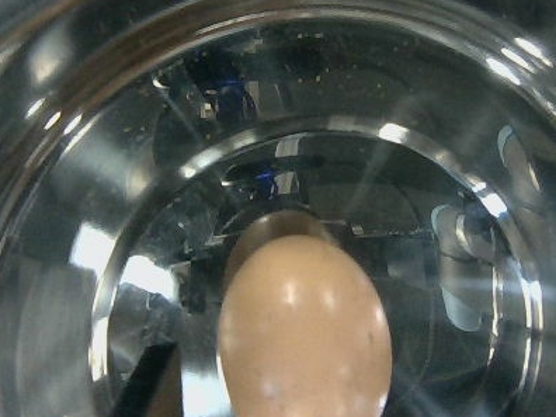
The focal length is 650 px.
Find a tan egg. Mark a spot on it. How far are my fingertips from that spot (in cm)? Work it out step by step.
Where the fingertips would meet: pixel (374, 356), depth ~ 16.0 cm
Tan egg: pixel (302, 332), depth ~ 14.9 cm
Forward = object depth - fingertip depth = 14.9 - 16.0 = -1.1 cm
Right of the fingertips ~ -1.7 cm
Down from the fingertips ~ -1.0 cm
Straight-line distance = sqrt(forward**2 + right**2 + down**2) = sqrt((-1.1)**2 + (-1.7)**2 + (-1.0)**2) = 2.3 cm
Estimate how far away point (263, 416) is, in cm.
14.9
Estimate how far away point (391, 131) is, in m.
0.20
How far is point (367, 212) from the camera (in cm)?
19.6
